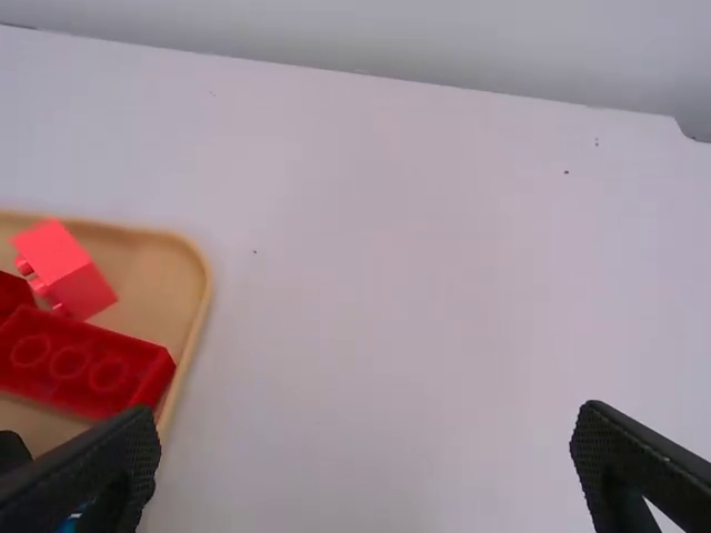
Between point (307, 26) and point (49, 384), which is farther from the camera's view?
point (307, 26)

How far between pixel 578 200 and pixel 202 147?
247 millimetres

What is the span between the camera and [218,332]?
0.676 ft

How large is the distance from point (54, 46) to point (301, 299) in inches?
11.82

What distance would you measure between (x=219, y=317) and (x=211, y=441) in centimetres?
5.9

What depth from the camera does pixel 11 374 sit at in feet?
0.53

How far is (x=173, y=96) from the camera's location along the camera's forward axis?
1.010 ft

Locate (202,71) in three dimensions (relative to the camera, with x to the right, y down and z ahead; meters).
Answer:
(-0.124, -0.152, 0.329)

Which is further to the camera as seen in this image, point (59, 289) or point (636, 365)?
point (636, 365)

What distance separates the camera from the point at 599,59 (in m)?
0.35

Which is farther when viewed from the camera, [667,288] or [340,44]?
[340,44]

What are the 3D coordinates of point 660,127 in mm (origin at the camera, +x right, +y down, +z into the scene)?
(237, -115, 344)

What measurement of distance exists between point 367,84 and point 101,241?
222 mm

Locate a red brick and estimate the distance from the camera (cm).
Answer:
[83,356], 16.6 cm

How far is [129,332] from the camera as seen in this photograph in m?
0.20

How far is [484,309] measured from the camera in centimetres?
22.7

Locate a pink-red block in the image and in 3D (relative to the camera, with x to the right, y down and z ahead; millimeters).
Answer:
[70,272], at (-124, 1, 180)

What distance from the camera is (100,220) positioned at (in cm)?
22.5

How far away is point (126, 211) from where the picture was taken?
0.24 meters
